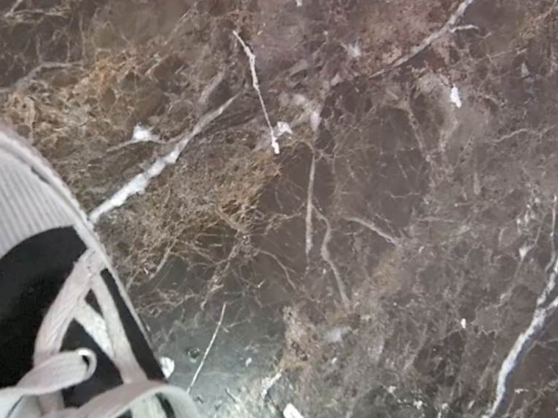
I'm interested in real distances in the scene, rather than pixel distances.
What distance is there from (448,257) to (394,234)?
4.3 centimetres

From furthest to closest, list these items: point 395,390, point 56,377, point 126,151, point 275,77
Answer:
point 395,390, point 275,77, point 126,151, point 56,377

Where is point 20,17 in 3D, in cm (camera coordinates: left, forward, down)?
(9.6, 16.8, -6.7)

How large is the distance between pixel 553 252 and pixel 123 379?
30.7 cm

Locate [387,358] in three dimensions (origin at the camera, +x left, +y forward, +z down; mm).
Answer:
(-51, 272, 72)

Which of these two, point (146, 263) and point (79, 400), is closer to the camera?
point (79, 400)

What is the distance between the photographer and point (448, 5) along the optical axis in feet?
1.02

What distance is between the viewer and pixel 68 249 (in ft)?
0.46

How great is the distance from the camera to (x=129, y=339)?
0.15m

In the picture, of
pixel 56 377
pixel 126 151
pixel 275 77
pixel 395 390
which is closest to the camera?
pixel 56 377

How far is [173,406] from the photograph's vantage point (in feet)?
0.49

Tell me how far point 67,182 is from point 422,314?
0.657 feet

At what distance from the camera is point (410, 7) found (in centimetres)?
29.3

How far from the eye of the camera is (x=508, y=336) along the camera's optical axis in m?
0.33

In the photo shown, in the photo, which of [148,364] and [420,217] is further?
[420,217]

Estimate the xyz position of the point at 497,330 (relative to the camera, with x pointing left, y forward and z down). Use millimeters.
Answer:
(-122, 325, 66)

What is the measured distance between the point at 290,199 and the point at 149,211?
2.79 inches

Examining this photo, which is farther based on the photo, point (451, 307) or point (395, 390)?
point (451, 307)

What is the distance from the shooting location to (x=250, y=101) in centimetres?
22.8

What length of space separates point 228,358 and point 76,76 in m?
0.13

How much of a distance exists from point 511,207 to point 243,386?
8.10 inches

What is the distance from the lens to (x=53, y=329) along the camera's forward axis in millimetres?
130

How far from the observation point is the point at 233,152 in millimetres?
221
